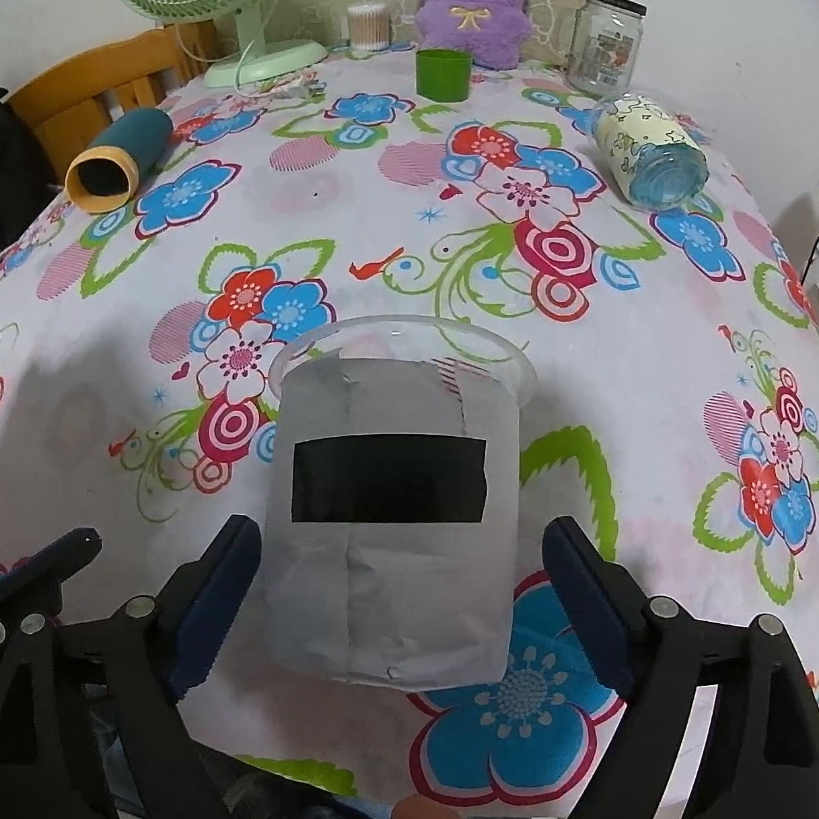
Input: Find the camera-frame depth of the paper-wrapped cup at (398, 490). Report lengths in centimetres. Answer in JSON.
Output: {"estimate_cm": 7.9}
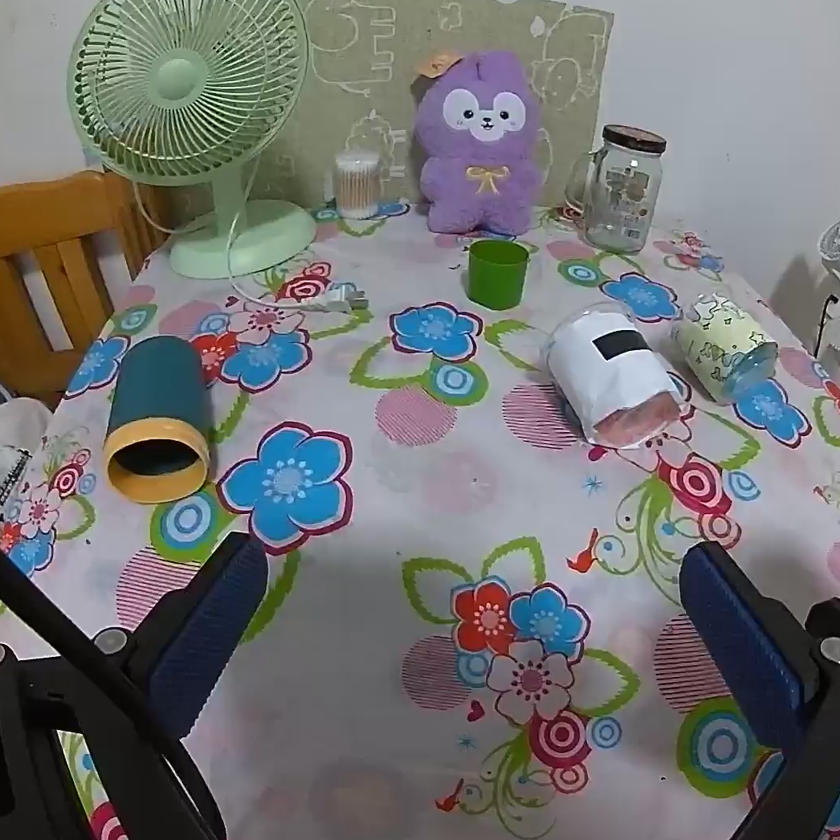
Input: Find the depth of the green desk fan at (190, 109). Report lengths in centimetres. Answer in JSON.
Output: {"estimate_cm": 29.7}
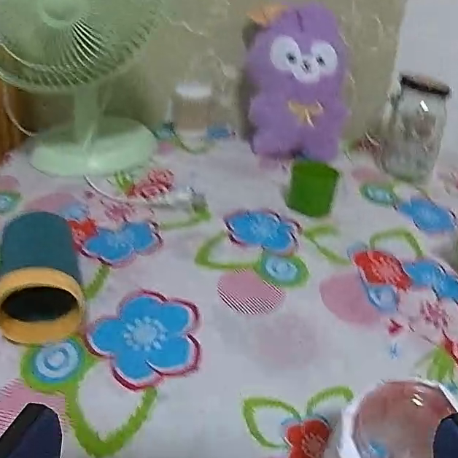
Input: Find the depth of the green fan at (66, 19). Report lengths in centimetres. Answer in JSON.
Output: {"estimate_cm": 34.9}
